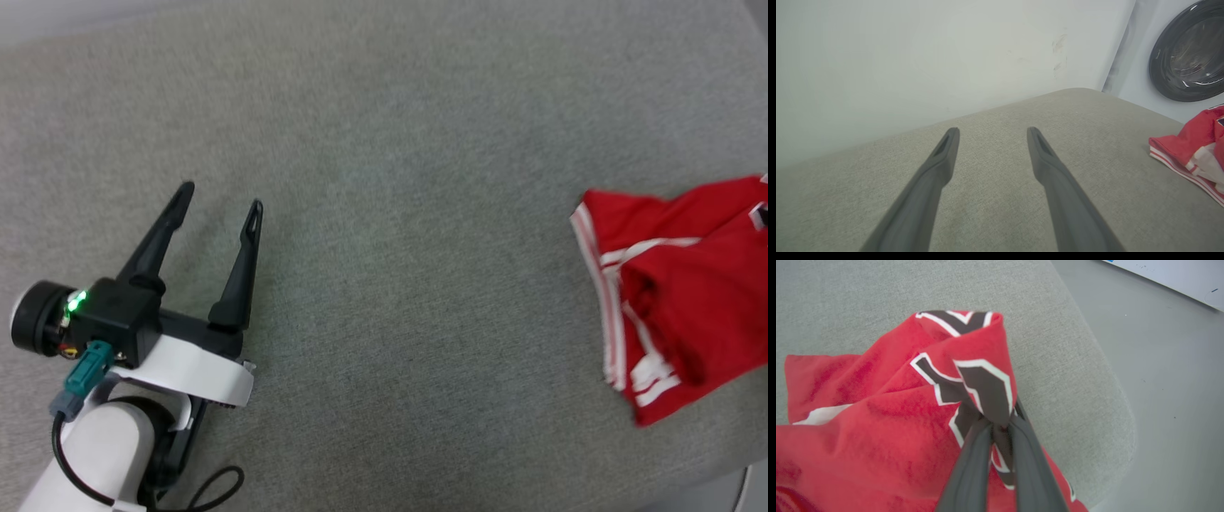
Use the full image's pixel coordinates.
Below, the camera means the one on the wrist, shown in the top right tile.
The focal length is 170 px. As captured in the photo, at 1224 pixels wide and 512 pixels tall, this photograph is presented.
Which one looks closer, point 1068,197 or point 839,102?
point 1068,197

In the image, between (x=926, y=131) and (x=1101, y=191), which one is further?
(x=926, y=131)

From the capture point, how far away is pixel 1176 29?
2.247ft

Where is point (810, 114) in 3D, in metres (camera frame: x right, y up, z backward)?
(-0.392, 0.009, -0.340)

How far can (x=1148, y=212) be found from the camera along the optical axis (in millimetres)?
188

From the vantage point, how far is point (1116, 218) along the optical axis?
0.592ft

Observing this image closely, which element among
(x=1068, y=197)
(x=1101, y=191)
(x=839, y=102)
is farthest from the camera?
(x=839, y=102)

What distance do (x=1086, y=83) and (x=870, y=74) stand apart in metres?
0.904

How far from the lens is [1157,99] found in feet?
2.780

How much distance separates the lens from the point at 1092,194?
0.205 meters

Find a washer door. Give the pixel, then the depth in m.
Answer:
[1189, 52], 0.734 m

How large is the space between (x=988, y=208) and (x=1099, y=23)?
88.1 centimetres

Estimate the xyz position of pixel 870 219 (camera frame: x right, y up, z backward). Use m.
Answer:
(-0.130, -0.103, -0.169)

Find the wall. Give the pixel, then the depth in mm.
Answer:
[916, 52], 406 mm

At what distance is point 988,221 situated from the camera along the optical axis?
0.566ft

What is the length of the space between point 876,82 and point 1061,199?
45.4 centimetres

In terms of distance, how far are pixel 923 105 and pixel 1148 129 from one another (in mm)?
533

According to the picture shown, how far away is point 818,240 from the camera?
0.148 metres

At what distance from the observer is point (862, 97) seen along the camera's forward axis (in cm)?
38.2
